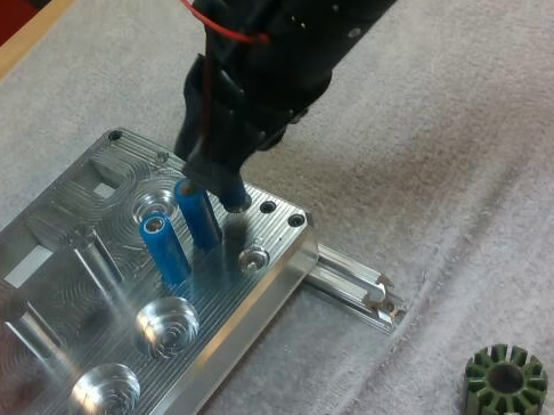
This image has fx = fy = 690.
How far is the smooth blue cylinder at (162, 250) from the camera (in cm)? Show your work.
True span ≈ 1.8 cm
Edge pixels: (151, 256), (178, 242)
Span in the image = √((178 − 151)² + (256 − 242)²) = 30 px
Depth = focal length × true span ÷ span in the image = 690 × 1.8 ÷ 30 = 41.4 cm
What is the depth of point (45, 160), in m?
0.599
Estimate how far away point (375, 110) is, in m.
0.547
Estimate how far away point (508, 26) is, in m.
0.567
